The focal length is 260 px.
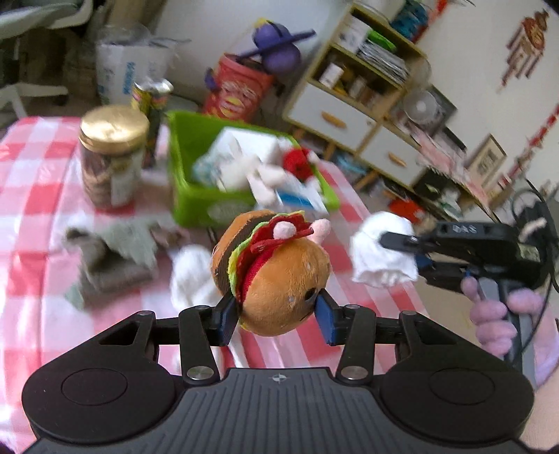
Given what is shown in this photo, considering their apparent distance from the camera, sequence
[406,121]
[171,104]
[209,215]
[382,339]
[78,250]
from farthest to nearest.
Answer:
[406,121], [171,104], [209,215], [78,250], [382,339]

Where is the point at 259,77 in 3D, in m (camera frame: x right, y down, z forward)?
(-0.081, -0.672, 0.953)

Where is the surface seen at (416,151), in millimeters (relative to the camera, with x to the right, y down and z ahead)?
(692, -425, 1135)

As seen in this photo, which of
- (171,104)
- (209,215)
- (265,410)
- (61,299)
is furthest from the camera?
(171,104)

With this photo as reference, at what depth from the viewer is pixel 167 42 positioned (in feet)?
2.774

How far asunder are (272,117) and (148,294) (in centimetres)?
121.3

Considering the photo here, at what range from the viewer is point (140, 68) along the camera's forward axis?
0.778 meters

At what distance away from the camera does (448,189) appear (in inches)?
50.84

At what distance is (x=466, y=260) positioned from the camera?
0.193m

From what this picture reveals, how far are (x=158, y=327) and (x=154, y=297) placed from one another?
0.599 feet

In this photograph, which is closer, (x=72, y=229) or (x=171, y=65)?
(x=72, y=229)

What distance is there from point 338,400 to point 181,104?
4.560 ft

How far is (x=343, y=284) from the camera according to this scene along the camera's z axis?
1.267 ft

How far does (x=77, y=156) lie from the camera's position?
29.7 cm

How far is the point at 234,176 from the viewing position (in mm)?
290

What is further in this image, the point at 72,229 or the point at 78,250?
the point at 78,250

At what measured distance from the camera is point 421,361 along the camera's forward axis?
59mm

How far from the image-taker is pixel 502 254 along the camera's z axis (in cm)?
15.8

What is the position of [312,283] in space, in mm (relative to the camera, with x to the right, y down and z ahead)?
(17, 23, 126)

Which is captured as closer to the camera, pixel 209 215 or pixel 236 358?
pixel 236 358

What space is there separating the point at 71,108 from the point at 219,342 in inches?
50.71

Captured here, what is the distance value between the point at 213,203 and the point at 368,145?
3.438 feet

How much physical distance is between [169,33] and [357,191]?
1.331 meters
